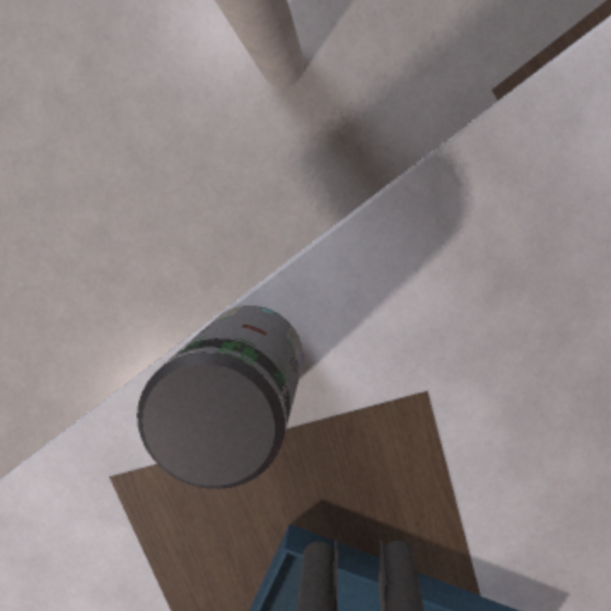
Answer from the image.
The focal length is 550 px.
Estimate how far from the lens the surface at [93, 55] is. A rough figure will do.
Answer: around 119 centimeters
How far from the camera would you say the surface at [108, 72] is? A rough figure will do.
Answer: around 119 centimeters
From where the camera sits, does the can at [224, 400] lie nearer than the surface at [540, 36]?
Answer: yes
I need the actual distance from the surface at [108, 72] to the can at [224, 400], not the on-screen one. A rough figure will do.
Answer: around 113 centimeters
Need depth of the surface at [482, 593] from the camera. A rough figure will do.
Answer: around 38 centimeters
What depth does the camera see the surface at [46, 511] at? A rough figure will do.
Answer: around 39 centimeters
